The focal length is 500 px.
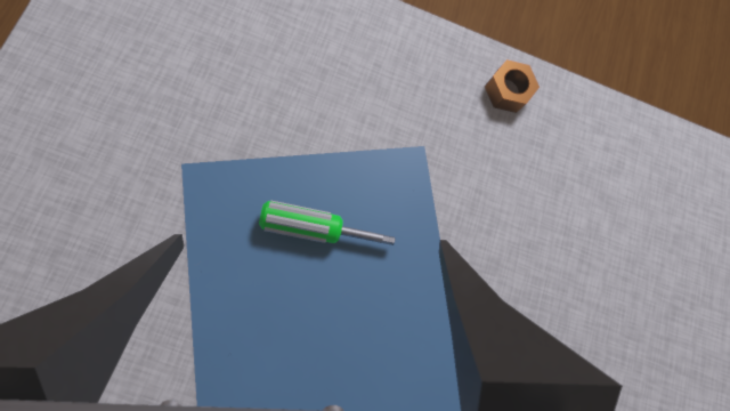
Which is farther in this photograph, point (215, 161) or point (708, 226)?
point (708, 226)

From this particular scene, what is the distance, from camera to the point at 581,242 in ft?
1.436

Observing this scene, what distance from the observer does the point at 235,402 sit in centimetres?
35.8

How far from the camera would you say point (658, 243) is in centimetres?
45.1

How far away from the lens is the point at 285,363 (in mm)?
370

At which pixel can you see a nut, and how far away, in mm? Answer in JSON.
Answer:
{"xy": [516, 77], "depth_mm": 453}

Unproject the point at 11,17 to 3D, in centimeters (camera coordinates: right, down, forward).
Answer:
(-75.5, -40.1, 105.9)

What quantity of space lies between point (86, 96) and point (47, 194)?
8.2cm

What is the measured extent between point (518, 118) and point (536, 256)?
12.7 centimetres

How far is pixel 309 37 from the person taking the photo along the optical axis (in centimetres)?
43.5

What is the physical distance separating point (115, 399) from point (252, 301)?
4.42 inches

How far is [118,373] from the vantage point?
0.350 m

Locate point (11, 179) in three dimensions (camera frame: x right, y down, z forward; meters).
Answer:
(-0.260, -0.019, 0.365)

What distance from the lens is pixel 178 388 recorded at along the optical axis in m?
0.354

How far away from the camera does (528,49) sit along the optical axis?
1279 millimetres

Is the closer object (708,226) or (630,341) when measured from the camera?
(630,341)

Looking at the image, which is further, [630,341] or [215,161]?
[630,341]

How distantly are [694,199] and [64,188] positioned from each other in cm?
54.6

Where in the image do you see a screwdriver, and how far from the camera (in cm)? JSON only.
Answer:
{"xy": [311, 224], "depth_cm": 37.4}
